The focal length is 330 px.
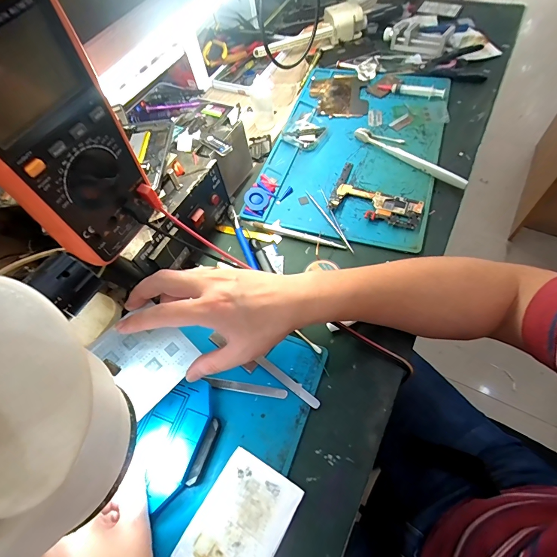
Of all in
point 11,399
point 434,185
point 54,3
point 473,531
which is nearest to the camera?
point 11,399

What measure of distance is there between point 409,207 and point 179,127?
0.423m

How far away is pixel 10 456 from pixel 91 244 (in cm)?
20.9

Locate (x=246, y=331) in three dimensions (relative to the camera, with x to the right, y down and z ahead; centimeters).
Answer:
(-2.7, 4.6, 28.4)

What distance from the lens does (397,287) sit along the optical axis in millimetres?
312

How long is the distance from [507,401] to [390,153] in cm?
89.6

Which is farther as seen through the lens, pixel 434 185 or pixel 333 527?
pixel 434 185

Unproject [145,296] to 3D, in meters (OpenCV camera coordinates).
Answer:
(-0.121, 0.017, 0.301)

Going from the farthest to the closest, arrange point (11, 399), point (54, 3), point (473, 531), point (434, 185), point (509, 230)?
point (509, 230), point (434, 185), point (473, 531), point (54, 3), point (11, 399)

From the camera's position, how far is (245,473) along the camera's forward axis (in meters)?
0.306

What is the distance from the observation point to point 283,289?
11.67 inches

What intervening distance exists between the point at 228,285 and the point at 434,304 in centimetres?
19.5

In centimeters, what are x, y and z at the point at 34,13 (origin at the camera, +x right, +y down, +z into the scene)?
(-12.6, -13.7, 17.0)

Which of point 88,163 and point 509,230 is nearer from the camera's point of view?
point 88,163

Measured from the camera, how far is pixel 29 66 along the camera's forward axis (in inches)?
6.98

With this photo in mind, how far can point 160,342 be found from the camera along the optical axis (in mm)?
312

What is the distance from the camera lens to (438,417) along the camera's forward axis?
516 millimetres

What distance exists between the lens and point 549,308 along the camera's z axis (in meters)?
0.302

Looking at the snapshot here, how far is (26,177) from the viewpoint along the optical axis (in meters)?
0.195

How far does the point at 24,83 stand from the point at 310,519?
0.372 meters

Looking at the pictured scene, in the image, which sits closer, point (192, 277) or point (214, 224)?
point (192, 277)

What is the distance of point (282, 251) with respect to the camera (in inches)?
17.16

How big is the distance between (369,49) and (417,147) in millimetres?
320
